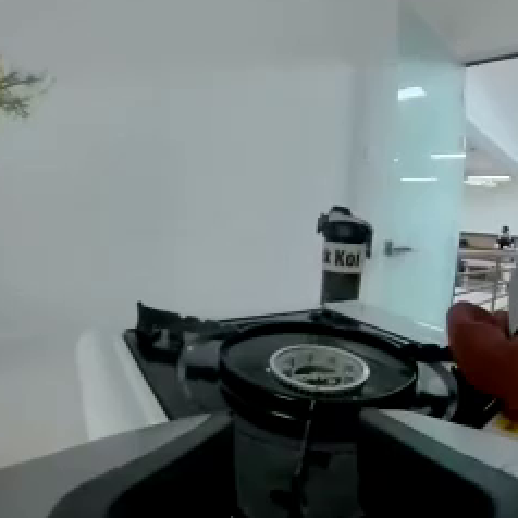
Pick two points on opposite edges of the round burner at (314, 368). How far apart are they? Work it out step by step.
True size: about 6.8 cm
Edges: (268, 363), (369, 376)
Apparent size = sqrt((369 - 268)^2 + (376 - 363)^2) = 102 px
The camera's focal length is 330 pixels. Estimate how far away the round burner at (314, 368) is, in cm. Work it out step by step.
Distance from the camera = focal length * true size / apparent size = 330 * 6.8 / 102 = 22.0 cm
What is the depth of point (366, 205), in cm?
154.6
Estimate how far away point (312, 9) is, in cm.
121.9
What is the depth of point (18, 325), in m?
0.734
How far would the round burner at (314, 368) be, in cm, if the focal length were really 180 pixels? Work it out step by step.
Distance from the camera = focal length * true size / apparent size = 180 * 6.8 / 102 = 12.0 cm
